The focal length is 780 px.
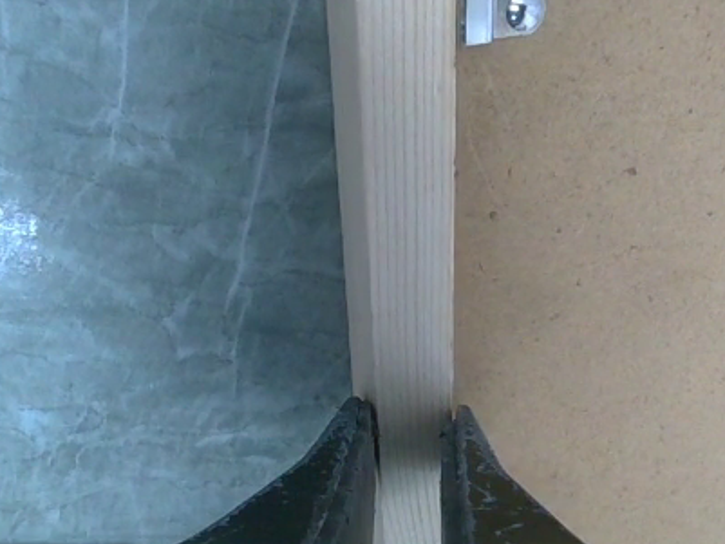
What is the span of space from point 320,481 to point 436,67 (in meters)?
0.060

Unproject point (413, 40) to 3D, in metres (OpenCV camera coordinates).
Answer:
(0.007, -0.032, 0.111)

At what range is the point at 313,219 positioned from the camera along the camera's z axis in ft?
0.460

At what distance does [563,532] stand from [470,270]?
6.5 centimetres

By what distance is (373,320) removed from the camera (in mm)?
129

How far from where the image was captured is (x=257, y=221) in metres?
0.138

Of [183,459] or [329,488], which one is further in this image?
[183,459]

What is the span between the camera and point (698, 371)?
16.7 centimetres

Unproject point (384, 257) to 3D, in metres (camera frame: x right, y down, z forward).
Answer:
(0.004, -0.002, 0.125)

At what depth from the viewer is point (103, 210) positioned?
131 millimetres

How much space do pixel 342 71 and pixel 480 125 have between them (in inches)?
0.96

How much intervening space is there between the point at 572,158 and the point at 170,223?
69mm

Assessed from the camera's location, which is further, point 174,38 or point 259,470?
point 259,470

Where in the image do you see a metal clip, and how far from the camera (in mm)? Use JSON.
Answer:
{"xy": [501, 11], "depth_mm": 121}

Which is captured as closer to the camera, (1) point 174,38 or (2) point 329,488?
(2) point 329,488

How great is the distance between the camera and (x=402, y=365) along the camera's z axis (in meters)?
0.134

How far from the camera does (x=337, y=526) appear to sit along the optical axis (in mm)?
87

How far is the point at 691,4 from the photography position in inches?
5.06
